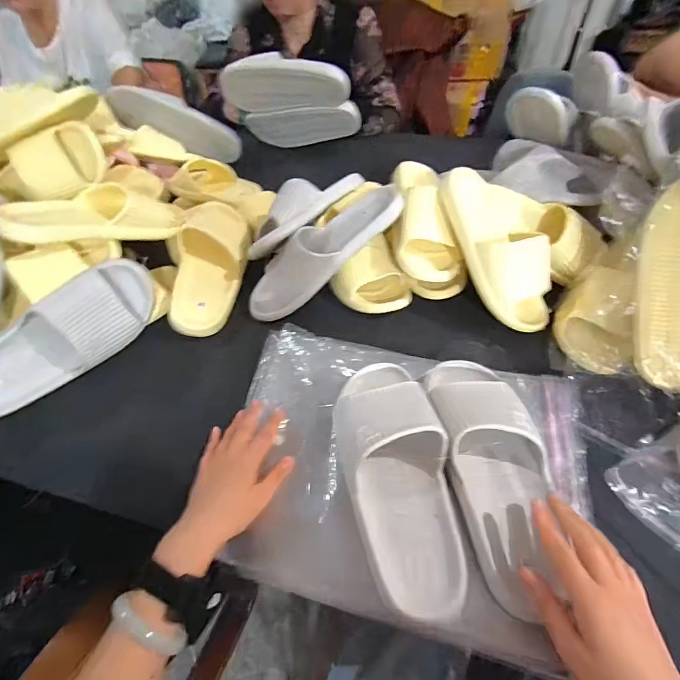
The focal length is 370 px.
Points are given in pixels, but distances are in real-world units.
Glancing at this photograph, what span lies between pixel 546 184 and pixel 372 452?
512 mm

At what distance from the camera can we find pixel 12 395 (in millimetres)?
493

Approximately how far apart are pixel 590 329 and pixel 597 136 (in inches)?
12.09

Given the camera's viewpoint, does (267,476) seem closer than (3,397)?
Yes

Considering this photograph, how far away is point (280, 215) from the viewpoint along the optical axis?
577mm

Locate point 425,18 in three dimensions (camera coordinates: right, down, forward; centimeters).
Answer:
(26.4, -98.4, 118.9)

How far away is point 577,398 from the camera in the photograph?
1.469 ft

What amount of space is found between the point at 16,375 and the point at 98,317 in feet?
0.41

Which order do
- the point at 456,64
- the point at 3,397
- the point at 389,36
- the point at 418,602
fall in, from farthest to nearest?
1. the point at 456,64
2. the point at 389,36
3. the point at 3,397
4. the point at 418,602

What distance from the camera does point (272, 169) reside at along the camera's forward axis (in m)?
1.01

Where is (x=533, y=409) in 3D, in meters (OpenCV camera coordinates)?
(0.236, 0.085, 0.450)

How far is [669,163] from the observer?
478 millimetres

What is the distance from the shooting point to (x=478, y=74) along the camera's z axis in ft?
6.58

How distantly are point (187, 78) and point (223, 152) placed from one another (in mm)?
887

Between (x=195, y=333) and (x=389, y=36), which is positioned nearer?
(x=195, y=333)

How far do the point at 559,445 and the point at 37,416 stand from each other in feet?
2.20

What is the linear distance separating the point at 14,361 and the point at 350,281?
45.9cm

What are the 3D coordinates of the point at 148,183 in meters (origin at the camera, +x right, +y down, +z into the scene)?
(-0.390, -0.318, 0.777)

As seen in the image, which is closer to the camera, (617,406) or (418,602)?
(418,602)

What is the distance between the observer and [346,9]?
0.95 meters

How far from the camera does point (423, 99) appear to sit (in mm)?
1330

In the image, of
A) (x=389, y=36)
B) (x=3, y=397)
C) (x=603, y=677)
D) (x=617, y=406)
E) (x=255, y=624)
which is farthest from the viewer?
(x=389, y=36)

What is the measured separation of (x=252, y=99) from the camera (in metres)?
0.85
